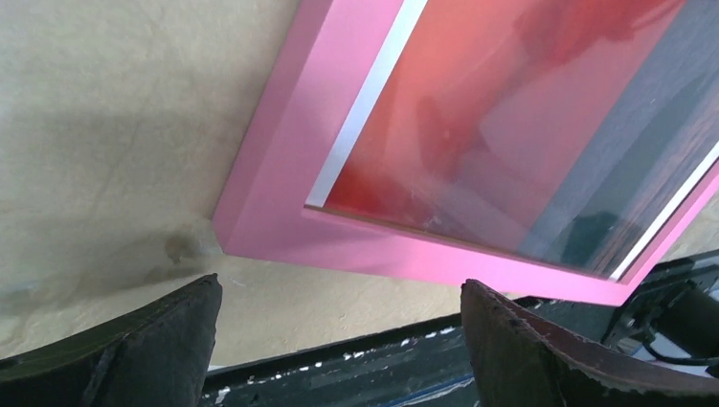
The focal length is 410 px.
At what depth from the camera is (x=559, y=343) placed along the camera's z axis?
0.280 feet

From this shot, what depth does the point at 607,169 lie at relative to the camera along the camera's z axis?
0.238 metres

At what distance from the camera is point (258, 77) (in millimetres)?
129

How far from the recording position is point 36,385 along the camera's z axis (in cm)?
6.0

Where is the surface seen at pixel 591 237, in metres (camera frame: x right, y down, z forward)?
(0.152, 0.023, 0.265)

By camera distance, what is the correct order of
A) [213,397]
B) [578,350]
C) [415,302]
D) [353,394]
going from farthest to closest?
[353,394] → [415,302] → [213,397] → [578,350]

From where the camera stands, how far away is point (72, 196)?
0.121 metres

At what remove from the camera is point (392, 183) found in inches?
6.47

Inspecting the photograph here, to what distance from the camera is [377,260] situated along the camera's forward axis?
0.552 ft

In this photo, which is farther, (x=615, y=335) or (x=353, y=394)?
(x=615, y=335)

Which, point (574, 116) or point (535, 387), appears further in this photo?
point (574, 116)

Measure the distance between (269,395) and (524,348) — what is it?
0.169 m

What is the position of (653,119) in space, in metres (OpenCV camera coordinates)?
(0.170, -0.049, 0.236)

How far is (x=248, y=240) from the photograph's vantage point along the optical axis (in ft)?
0.460

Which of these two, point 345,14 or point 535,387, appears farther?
point 345,14

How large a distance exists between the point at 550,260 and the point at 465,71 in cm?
14.7

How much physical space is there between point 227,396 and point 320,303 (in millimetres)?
69

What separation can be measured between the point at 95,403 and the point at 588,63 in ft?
0.702

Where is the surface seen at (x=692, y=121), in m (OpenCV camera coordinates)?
(0.210, -0.052, 0.256)

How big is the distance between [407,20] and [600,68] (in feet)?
0.378

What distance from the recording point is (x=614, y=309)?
397 millimetres

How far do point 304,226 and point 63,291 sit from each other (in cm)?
8.2

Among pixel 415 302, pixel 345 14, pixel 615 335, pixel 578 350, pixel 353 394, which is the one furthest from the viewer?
pixel 615 335
